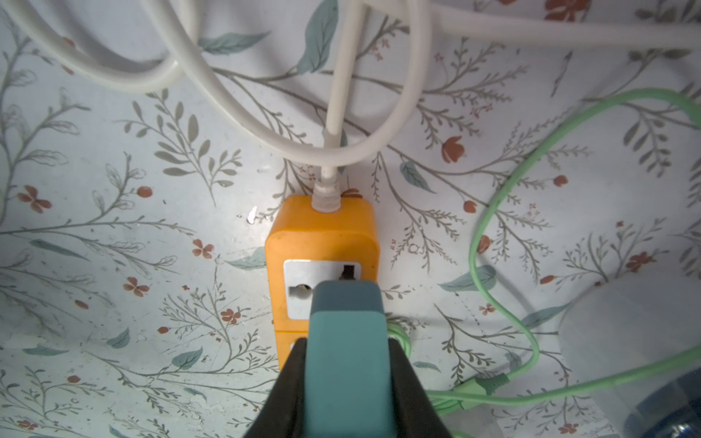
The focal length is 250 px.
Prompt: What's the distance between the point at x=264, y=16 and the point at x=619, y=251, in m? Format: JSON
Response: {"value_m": 0.215}

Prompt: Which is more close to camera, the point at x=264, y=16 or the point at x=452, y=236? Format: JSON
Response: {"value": "point at x=264, y=16"}

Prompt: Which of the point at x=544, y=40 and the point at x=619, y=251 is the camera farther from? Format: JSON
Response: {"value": "point at x=619, y=251"}

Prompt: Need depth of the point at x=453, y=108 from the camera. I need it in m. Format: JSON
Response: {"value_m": 0.108}

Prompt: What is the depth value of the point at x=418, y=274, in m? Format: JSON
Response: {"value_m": 0.147}

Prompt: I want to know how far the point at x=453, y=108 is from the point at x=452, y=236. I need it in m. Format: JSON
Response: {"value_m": 0.063}

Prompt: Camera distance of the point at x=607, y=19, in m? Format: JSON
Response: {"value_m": 0.094}

